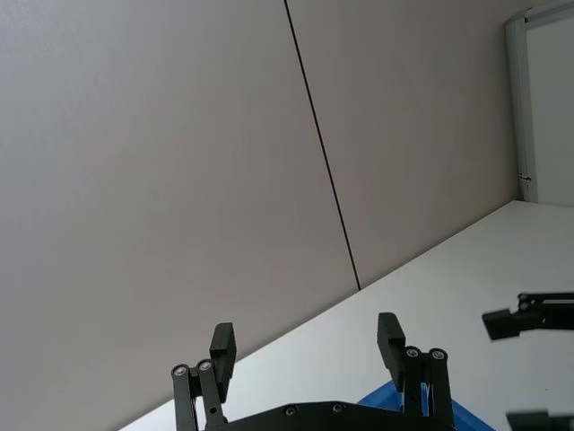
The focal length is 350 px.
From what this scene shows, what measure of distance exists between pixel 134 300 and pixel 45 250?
11.9cm

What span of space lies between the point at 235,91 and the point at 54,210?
0.863 ft

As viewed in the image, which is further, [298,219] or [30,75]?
[298,219]

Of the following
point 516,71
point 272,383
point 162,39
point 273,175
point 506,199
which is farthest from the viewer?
point 506,199

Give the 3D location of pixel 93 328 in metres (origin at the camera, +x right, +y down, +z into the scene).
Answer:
(-0.242, 0.146, 0.435)

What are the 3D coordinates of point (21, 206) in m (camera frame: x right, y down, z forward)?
(-0.293, -0.004, 0.384)

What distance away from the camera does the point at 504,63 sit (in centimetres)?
68.8

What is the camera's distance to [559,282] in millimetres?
487

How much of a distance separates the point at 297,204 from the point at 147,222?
0.706 ft

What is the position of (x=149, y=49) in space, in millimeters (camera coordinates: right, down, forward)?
(-166, -191, 419)

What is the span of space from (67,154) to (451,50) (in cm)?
63.0

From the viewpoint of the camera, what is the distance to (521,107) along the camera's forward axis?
0.677 meters

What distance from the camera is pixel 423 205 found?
65.9cm

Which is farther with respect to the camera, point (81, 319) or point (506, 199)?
point (506, 199)

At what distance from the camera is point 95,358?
1.448 ft

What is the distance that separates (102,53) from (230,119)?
0.164m

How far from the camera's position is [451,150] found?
0.667 m

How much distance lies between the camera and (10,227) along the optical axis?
1.254ft

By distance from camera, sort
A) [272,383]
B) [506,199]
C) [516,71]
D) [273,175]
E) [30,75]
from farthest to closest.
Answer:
[506,199]
[516,71]
[273,175]
[272,383]
[30,75]

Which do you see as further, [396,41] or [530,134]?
[530,134]

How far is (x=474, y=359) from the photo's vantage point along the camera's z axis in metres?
0.410

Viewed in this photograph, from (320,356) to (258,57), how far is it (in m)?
0.419

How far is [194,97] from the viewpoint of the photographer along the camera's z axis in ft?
1.477
